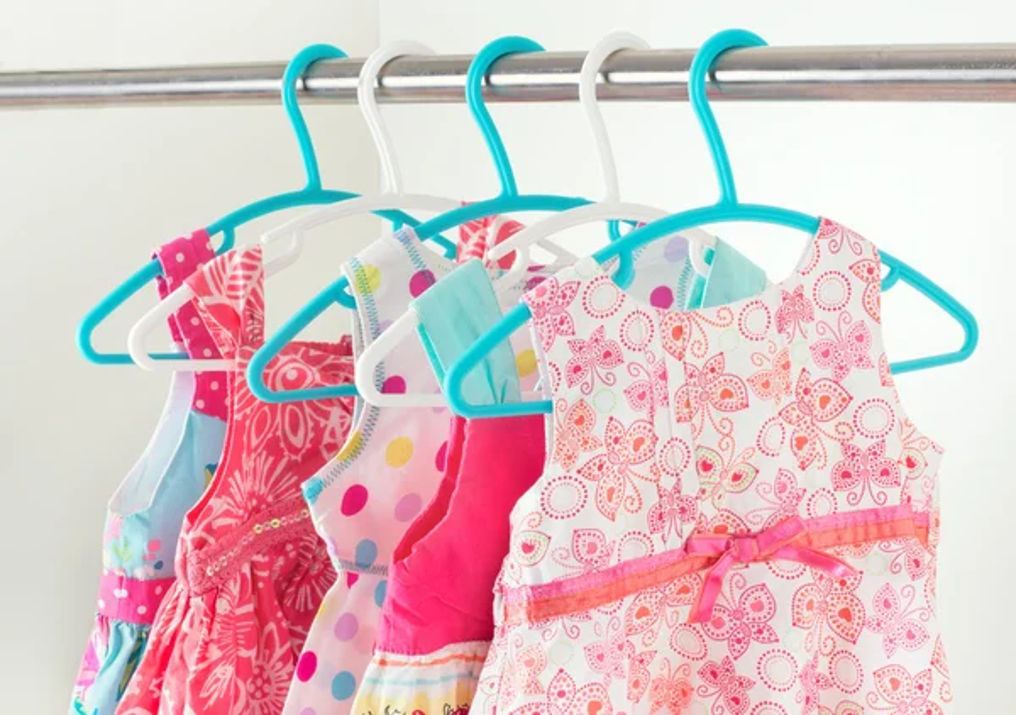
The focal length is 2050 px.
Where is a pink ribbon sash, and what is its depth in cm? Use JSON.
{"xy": [715, 563], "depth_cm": 106.2}
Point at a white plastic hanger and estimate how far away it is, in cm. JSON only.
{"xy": [317, 221], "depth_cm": 117.2}
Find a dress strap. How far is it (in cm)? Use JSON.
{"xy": [190, 319], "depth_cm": 120.5}
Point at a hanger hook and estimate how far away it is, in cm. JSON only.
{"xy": [703, 100], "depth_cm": 106.9}
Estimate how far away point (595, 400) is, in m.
1.027
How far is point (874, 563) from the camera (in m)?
1.091
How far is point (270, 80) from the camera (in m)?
1.235
